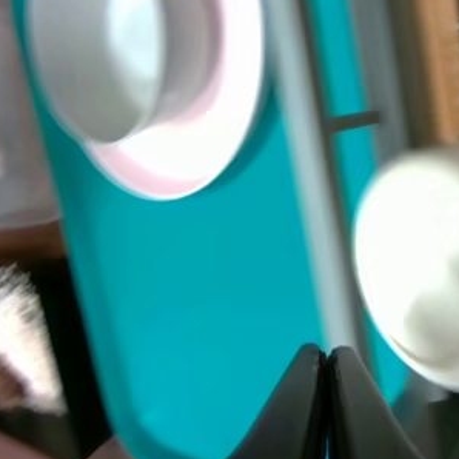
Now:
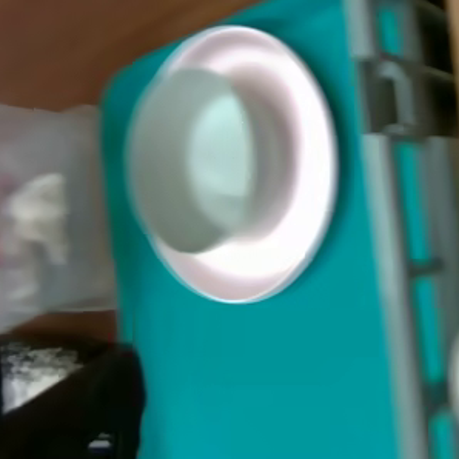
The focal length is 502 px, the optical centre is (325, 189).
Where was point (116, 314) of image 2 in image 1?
[60, 226]
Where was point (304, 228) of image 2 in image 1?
[238, 106]
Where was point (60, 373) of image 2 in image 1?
[17, 291]
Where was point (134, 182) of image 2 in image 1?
[42, 67]
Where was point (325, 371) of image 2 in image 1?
[275, 267]
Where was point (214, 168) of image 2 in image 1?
[138, 48]
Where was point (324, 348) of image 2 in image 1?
[271, 242]
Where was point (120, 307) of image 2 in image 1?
[63, 217]
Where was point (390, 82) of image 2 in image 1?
out of view
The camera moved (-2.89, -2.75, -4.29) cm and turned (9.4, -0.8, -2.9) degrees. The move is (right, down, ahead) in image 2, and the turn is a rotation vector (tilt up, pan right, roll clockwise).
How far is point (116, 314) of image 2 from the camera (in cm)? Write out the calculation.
In image 1: (60, 226)
Lens distortion: small
With the camera's turn undone = (60, 226) rotated by (-9.4, 0.8, 2.9) degrees = (59, 296)
Parallax in x = 59 - 116 = -57 px
Pixels from centre = 59 - 325 = -266 px
Depth = (focal length · move right - pixels from centre · move ahead) / parallax = (502 · (-2.89) - (-266) · (-4.29)) / (-57) = (-1450.78 - 1141.14) / (-57) = -2591.92 / (-57) = 45.5 cm
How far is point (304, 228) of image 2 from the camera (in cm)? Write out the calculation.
In image 1: (238, 106)
Lens distortion: small
With the camera's turn undone = (238, 106) rotated by (-9.4, 0.8, 2.9) degrees = (249, 185)
Parallax in x = 249 - 304 = -55 px
Pixels from centre = 249 - 325 = -76 px
Depth = (focal length · move right - pixels from centre · move ahead) / parallax = (502 · (-2.89) - (-76) · (-4.29)) / (-55) = (-1450.78 - 326.04) / (-55) = -1776.82 / (-55) = 32.3 cm
